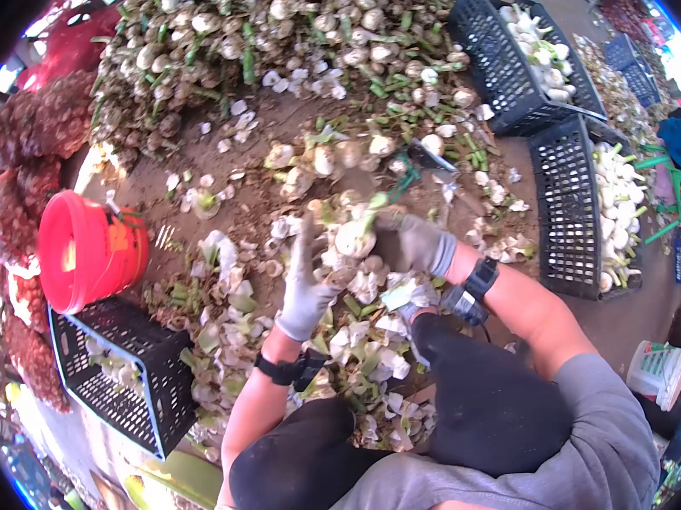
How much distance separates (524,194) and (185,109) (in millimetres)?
879

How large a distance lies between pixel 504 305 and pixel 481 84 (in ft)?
1.820

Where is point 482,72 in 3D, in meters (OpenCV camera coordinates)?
(0.345, -0.462, 0.460)

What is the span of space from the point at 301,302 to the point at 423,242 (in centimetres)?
17.9

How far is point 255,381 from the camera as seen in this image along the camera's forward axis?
30.5 centimetres

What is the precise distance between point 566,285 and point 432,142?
44.4 cm

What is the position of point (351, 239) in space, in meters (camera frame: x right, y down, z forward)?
(0.013, -0.020, 0.330)

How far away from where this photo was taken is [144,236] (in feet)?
1.676

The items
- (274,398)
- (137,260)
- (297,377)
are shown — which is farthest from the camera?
(137,260)

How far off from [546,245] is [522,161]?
0.758 ft

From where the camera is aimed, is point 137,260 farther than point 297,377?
Yes

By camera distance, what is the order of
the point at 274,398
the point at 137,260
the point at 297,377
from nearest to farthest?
1. the point at 274,398
2. the point at 297,377
3. the point at 137,260

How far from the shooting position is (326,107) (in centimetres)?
52.1

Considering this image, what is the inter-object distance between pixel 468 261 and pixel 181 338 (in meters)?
0.560

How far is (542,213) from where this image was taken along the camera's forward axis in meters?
0.521

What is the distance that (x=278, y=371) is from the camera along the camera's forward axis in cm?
30.7

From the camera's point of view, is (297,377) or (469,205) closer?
(297,377)

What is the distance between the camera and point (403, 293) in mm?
497

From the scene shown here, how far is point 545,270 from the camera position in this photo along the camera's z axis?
1.707 ft

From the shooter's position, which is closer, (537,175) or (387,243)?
(387,243)

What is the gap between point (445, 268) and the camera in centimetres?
34.8

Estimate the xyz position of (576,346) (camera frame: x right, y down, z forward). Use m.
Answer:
(0.275, 0.105, 0.196)

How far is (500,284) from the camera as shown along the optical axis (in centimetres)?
30.8
